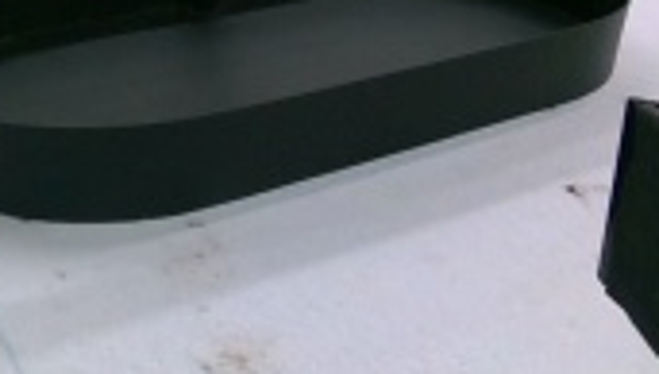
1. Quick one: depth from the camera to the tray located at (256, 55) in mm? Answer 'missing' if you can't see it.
approximately 342 mm
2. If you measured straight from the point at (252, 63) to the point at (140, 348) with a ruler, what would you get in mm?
approximately 166 mm
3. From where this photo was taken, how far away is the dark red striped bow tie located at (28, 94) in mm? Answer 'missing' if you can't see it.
missing
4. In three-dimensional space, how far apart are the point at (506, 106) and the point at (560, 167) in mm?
approximately 33 mm
